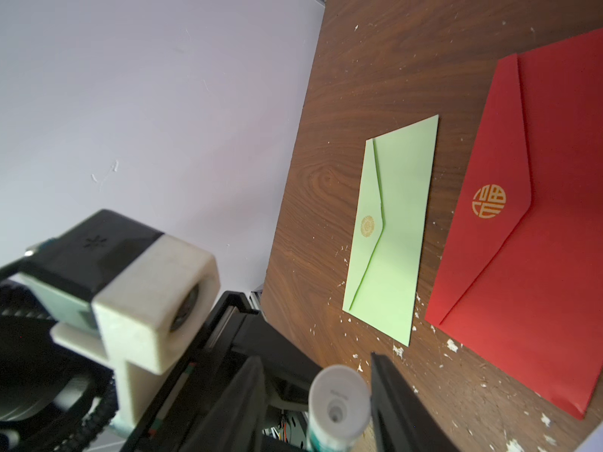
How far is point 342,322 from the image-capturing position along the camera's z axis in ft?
1.186

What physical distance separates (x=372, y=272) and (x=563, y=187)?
199mm

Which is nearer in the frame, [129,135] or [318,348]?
[318,348]

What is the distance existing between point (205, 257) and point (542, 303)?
22.3 centimetres

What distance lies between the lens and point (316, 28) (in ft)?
2.019

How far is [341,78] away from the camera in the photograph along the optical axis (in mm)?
484

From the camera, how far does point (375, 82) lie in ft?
1.261

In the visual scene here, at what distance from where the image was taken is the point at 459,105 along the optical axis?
25.3 centimetres

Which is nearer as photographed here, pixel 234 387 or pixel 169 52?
pixel 234 387

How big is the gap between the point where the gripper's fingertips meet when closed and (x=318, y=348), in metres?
0.335

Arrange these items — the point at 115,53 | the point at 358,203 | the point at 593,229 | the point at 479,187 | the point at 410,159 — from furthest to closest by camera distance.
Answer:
the point at 115,53
the point at 358,203
the point at 410,159
the point at 479,187
the point at 593,229

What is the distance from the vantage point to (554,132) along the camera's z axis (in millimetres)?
180

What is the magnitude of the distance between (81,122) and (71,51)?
115 millimetres

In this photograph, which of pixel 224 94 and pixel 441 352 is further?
pixel 224 94

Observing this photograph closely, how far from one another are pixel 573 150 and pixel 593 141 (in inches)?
0.41

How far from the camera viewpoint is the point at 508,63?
212mm

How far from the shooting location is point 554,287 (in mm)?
167

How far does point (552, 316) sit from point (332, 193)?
0.326 m

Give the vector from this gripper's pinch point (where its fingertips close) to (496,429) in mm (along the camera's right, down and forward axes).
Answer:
(143, 91, 87)

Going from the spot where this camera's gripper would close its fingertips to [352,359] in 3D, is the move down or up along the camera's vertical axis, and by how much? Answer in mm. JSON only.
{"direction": "down", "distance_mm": 115}

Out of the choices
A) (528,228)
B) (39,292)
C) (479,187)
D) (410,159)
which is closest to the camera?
(39,292)

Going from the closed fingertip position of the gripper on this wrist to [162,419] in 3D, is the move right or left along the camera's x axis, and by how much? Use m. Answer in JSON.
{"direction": "left", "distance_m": 0.061}

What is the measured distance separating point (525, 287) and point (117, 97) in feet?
2.257

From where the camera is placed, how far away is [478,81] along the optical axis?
238 mm

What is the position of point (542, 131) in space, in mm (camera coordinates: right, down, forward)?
(185, -68, 187)

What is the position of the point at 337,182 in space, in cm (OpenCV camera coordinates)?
(6.5, -7.1, 43.9)

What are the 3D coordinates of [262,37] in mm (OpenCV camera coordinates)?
(-88, -405, 579)
